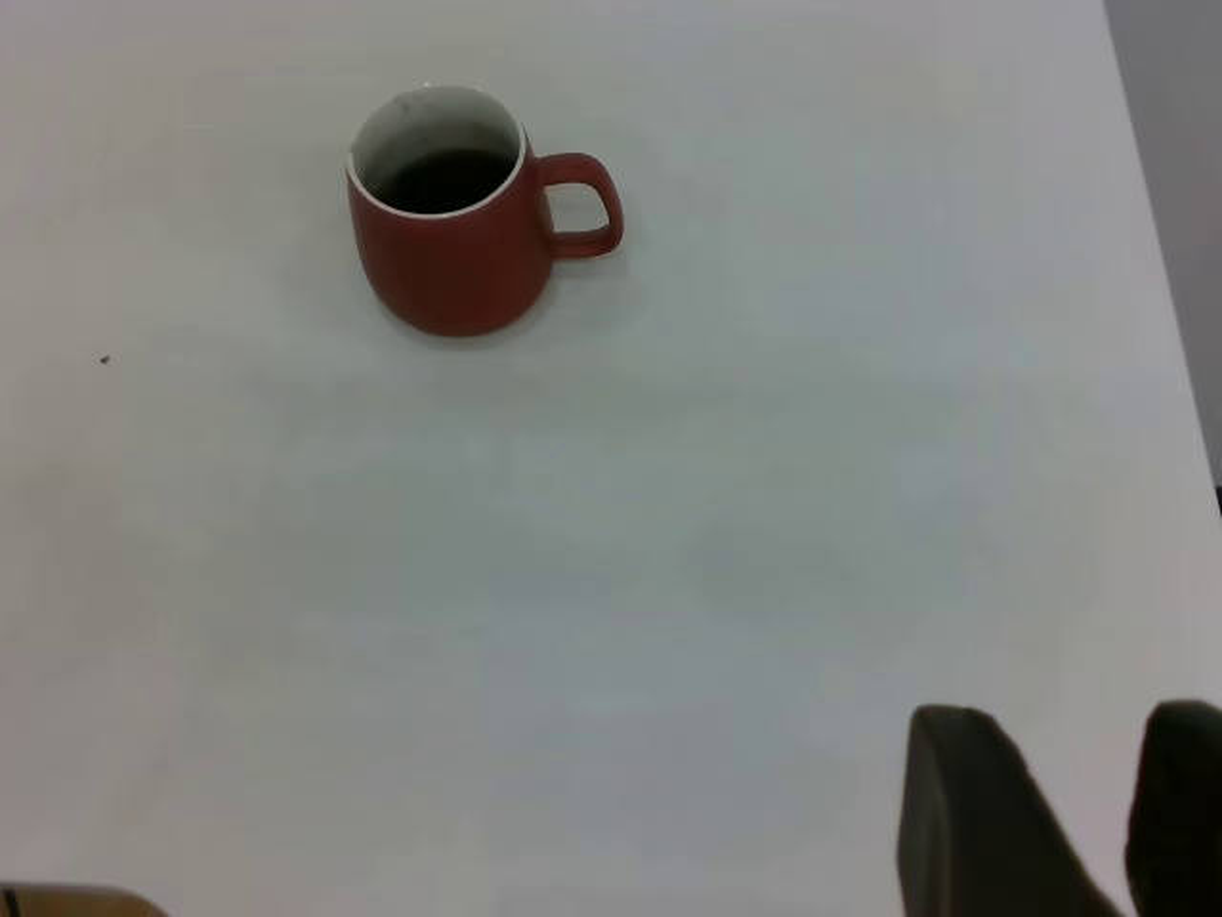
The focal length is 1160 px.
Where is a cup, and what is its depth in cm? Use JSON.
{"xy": [461, 243], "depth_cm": 51.2}
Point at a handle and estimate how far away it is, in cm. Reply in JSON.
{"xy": [569, 167], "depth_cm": 53.7}
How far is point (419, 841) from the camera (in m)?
0.459
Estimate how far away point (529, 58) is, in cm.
67.4
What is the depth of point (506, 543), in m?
0.522
